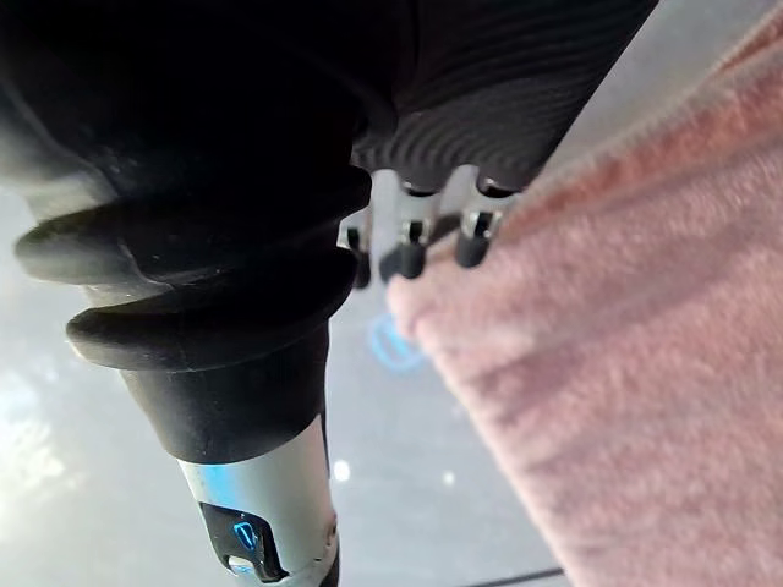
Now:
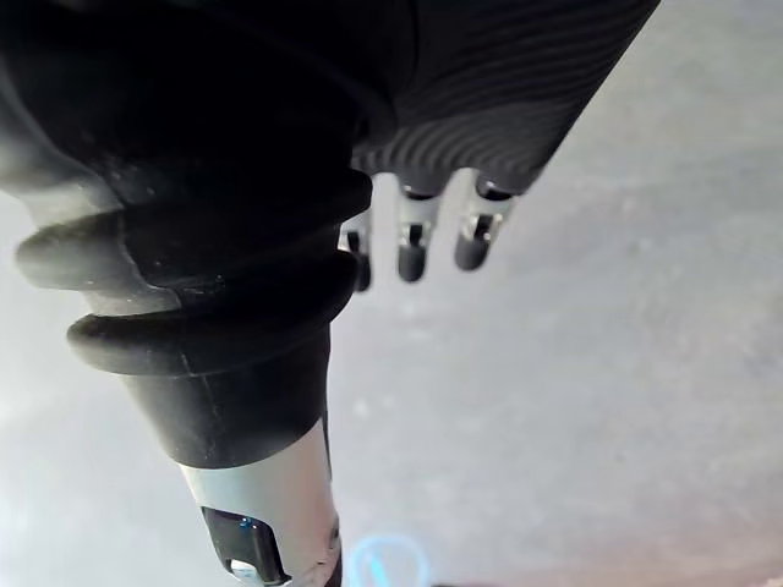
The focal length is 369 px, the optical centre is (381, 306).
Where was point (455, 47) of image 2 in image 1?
on the gripper
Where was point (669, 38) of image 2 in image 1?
out of view
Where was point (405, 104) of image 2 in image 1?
on the gripper
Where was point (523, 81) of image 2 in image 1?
on the gripper
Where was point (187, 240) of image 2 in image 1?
on the gripper
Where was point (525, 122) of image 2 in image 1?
on the gripper
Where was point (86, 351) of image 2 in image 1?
on the gripper
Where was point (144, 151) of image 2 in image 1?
on the gripper
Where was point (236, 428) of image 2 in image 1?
on the gripper
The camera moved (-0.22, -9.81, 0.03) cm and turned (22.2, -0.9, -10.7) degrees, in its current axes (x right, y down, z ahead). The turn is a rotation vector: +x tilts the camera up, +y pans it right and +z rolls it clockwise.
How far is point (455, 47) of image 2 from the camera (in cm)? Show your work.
In image 1: it moves with the camera, so can't triangulate
Depth ≈ 6.2 cm
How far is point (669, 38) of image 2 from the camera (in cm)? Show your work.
In image 1: out of view, so can't triangulate
Depth ≈ 21.9 cm
